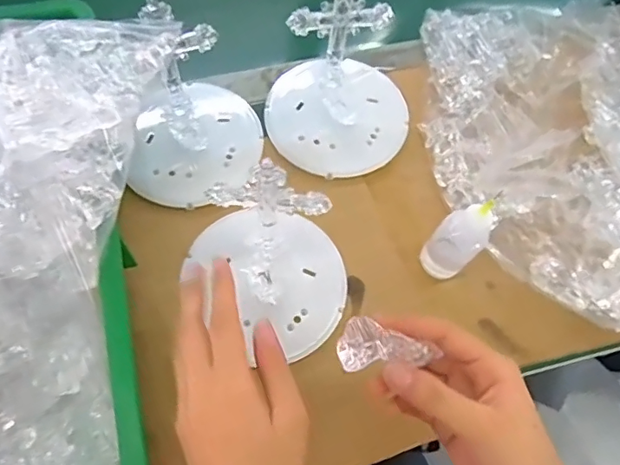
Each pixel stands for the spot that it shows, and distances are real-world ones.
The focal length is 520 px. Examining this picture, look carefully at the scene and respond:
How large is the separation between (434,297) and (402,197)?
90mm

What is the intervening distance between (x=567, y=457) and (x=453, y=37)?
457 mm

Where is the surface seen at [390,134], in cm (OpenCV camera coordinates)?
(7.2, -8.8, 47.6)

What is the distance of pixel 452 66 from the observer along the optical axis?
489 millimetres

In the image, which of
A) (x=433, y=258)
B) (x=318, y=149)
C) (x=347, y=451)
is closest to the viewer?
(x=347, y=451)

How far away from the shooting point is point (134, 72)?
1.080 ft

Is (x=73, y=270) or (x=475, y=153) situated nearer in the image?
(x=73, y=270)

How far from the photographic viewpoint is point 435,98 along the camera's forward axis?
1.635ft

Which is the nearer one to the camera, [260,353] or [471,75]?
[260,353]

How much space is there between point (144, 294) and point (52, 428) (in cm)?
11.9

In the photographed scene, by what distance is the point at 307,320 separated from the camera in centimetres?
40.2

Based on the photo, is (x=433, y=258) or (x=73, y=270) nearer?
(x=73, y=270)

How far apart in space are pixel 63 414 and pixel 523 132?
15.84 inches

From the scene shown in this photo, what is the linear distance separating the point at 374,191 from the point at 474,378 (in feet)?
0.660

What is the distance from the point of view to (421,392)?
0.918 feet

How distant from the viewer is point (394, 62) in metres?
0.523

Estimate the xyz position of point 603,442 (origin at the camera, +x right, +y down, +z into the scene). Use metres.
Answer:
(0.313, 0.225, 0.567)

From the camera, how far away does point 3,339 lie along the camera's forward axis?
0.333m

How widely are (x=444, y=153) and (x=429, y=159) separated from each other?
0.043ft

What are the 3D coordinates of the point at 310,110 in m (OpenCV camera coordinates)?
(-0.001, -0.112, 0.480)

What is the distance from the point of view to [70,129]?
0.949ft

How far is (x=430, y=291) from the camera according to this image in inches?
16.85

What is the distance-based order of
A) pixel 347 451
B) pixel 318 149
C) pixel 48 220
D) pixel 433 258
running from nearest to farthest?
1. pixel 48 220
2. pixel 347 451
3. pixel 433 258
4. pixel 318 149
